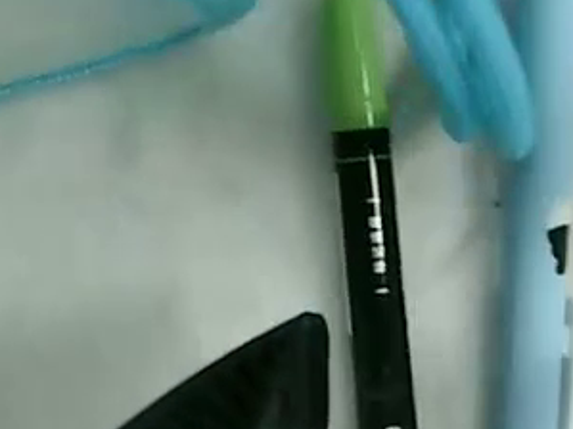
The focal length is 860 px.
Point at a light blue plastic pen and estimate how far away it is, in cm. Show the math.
Position in the image: (552, 4)
Edge pixels: (504, 205), (569, 209)
Apparent span = √((569 - 504)² + (209 - 205)²) = 65 px
Real span ≈ 1.2 cm
Distance = focal length · real span / apparent span = 860 · 1.2 / 65 = 15.9 cm
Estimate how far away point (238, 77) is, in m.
0.155
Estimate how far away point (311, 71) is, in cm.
15.6
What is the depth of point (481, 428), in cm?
16.3
